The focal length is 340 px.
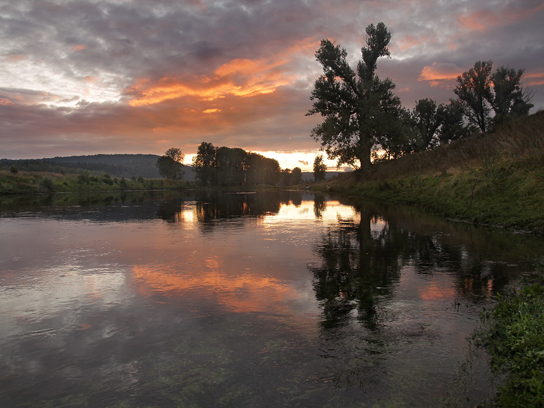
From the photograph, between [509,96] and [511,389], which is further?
[509,96]

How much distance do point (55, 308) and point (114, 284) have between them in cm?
134

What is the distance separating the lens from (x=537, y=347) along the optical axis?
3817 millimetres

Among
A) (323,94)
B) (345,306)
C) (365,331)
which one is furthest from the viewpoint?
(323,94)

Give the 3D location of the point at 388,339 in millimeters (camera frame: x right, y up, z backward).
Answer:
(1527, -1773, -4506)

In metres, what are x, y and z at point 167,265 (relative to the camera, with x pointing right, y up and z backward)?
(-2.54, -1.50, -8.35)

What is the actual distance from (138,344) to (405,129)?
4736 cm

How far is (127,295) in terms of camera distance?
20.7ft

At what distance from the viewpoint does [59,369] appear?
12.9ft

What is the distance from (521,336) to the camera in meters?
4.10

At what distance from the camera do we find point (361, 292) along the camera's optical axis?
632 centimetres

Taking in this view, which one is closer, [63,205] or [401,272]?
[401,272]

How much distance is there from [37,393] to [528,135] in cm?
2288

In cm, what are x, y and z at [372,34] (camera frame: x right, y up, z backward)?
(1122, 1895, -3855)

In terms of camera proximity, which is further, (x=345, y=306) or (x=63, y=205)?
(x=63, y=205)

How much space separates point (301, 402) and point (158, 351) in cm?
198

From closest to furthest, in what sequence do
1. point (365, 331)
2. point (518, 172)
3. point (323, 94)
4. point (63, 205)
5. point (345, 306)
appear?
point (365, 331), point (345, 306), point (518, 172), point (63, 205), point (323, 94)

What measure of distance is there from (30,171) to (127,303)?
3063 inches

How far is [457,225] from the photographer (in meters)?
13.9

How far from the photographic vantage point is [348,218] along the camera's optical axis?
1747cm

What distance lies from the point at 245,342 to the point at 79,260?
21.4 ft

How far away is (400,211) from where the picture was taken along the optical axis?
1954 cm

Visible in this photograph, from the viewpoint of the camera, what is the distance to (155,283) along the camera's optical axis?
699cm
